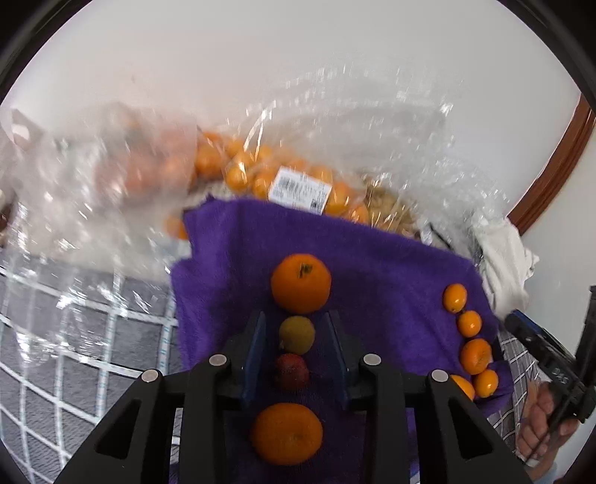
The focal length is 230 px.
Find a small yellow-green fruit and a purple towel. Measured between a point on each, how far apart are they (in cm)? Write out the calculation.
Small yellow-green fruit: at (297, 334), depth ≈ 13.5 cm
Purple towel: at (373, 268), depth ≈ 22.0 cm
Difference across the image ≈ 8.5 cm
Depth difference = 22.0 - 13.5 = 8.5 cm
Straight-line distance = √(difference across the image² + depth difference²) = √(8.5² + 8.5²) = 12.0 cm
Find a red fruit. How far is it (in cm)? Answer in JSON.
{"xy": [291, 371], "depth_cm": 12.3}
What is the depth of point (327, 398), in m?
0.14
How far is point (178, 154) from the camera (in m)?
0.17
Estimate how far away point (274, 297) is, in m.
0.15
